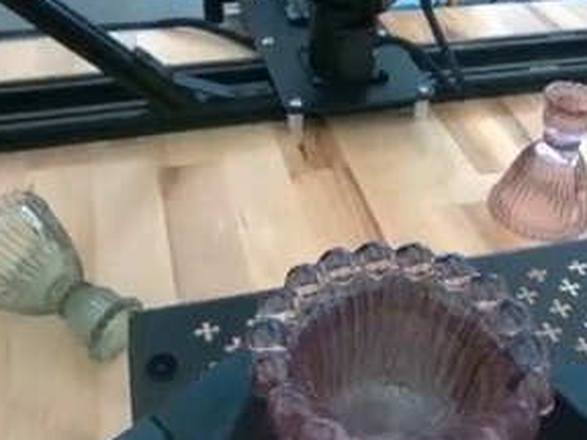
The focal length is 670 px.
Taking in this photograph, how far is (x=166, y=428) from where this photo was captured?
70mm

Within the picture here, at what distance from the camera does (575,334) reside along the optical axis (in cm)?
20.2

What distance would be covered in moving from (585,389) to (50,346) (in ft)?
1.10

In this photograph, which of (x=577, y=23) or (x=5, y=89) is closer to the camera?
(x=5, y=89)

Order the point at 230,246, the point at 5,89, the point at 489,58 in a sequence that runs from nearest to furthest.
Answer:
the point at 230,246, the point at 5,89, the point at 489,58

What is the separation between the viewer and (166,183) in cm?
47.8

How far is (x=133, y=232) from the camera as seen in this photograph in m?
0.44

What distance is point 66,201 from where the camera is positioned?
46.1 centimetres

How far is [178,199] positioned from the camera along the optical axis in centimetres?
46.5

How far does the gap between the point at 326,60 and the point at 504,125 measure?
15.6 centimetres

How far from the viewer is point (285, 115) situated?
53.5 centimetres

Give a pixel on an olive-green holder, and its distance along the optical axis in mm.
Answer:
(31,267), 362 mm

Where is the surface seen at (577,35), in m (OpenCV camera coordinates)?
(0.277, -0.178, 0.632)

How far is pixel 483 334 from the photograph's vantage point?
8.7 centimetres

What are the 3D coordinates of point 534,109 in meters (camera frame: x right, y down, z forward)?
(0.208, -0.094, 0.559)

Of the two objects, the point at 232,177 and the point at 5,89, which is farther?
the point at 5,89

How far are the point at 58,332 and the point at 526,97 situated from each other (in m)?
0.43
